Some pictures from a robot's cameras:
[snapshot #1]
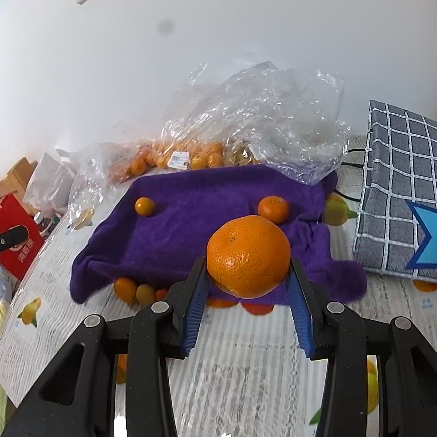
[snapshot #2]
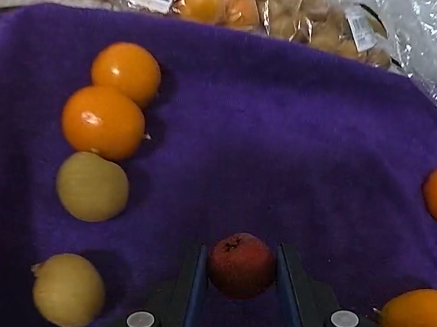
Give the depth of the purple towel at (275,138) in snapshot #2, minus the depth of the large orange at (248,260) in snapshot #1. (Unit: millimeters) 101mm.
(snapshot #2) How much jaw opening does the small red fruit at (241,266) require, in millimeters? 23mm.
